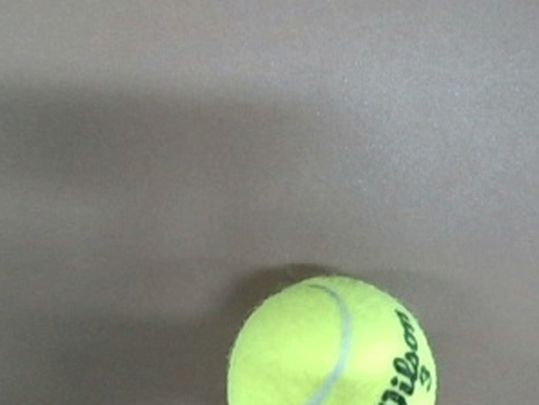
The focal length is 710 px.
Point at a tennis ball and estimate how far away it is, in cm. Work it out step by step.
Location: (333, 369)
Edge pixels: (227, 385), (436, 385)
Size in the image = 436 - 227 = 209 px
True size ≈ 6.6 cm
Depth = focal length × true size / size in the image = 710 × 6.6 / 209 = 22.4 cm
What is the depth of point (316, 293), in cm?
22.4
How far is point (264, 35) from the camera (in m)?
0.24
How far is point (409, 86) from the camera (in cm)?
24.9
